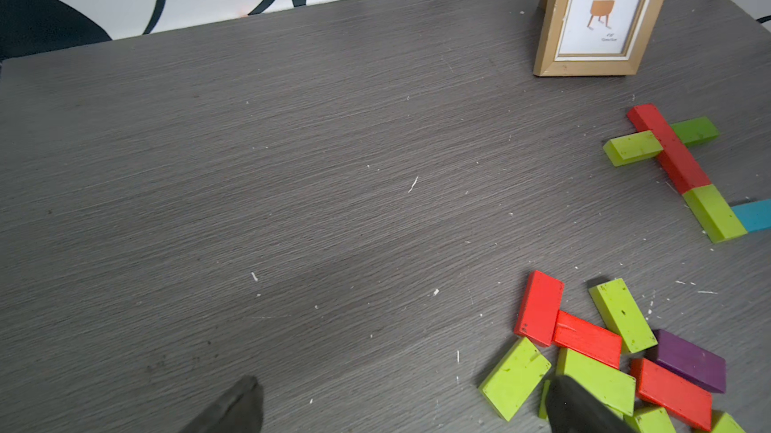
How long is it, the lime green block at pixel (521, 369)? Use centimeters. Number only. 5.9
